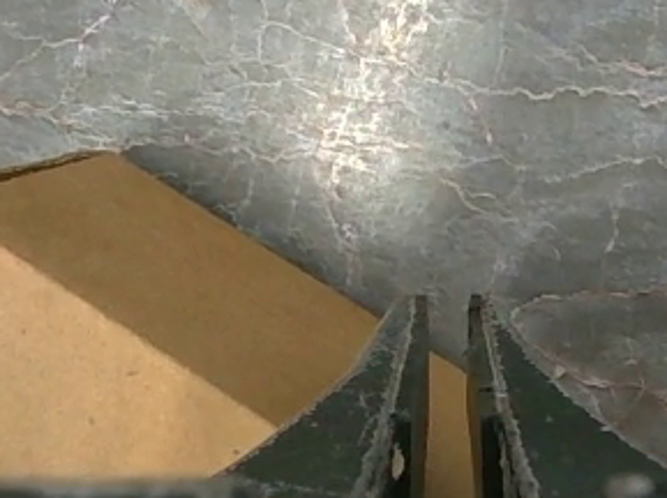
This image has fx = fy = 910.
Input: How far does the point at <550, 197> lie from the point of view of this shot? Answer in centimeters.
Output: 17.2cm
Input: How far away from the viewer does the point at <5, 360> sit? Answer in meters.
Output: 0.162m
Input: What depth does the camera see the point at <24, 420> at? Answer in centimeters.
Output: 16.3cm
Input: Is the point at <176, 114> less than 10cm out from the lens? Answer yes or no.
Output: no
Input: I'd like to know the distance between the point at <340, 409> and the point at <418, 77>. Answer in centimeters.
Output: 9.5cm
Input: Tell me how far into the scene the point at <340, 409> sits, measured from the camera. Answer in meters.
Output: 0.100m
